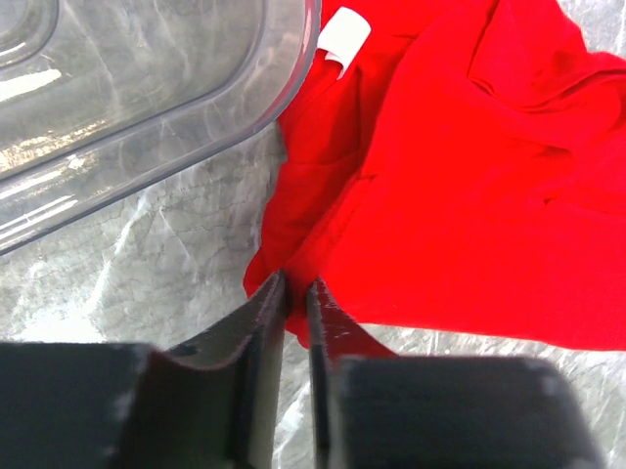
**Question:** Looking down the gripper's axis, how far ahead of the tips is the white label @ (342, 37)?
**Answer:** 10.4 centimeters

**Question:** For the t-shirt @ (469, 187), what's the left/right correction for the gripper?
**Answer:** Right: 10.1 centimeters

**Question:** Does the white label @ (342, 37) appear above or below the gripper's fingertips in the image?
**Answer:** Above

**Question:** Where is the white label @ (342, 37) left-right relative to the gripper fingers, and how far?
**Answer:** Right: 1.9 centimeters

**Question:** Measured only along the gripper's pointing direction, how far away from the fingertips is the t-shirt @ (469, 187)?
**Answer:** 9.1 centimeters

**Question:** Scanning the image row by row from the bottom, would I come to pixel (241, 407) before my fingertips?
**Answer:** Yes

